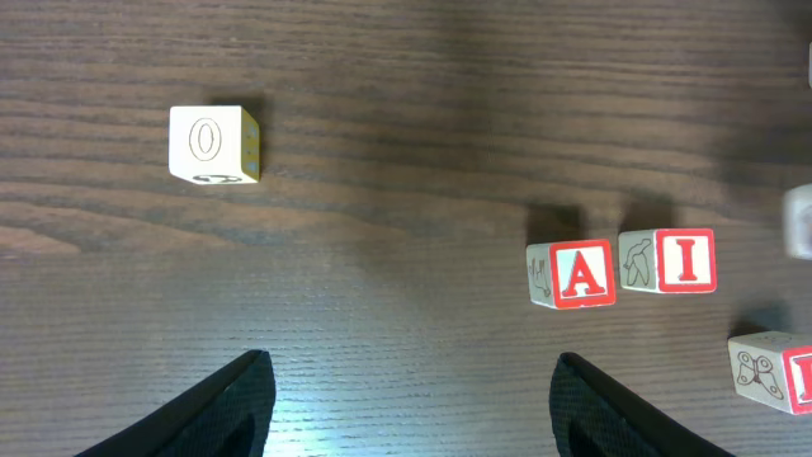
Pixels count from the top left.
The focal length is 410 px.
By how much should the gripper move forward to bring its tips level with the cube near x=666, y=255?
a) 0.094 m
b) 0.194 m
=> a)
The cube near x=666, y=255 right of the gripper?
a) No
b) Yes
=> b)
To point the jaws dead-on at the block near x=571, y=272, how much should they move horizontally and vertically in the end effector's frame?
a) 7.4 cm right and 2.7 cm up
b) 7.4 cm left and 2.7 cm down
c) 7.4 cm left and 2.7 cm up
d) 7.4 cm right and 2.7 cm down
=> d)
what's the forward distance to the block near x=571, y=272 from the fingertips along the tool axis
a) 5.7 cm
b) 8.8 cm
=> b)
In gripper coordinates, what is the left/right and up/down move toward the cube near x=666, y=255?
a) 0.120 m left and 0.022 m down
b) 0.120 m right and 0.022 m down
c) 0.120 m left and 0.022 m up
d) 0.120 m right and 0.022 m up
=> b)
